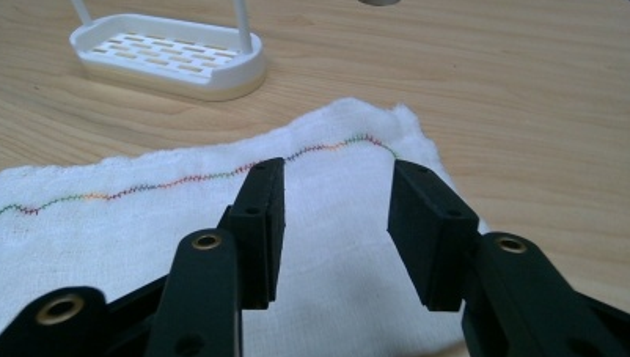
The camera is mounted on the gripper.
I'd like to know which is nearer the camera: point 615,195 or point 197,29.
Point 615,195.
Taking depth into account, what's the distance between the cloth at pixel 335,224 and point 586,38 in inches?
About 11.9 inches.
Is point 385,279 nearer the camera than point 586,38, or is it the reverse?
Point 385,279.
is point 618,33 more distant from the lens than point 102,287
Yes.
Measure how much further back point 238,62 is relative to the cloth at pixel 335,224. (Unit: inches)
About 2.9 inches.
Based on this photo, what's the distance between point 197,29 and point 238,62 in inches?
About 3.1 inches.
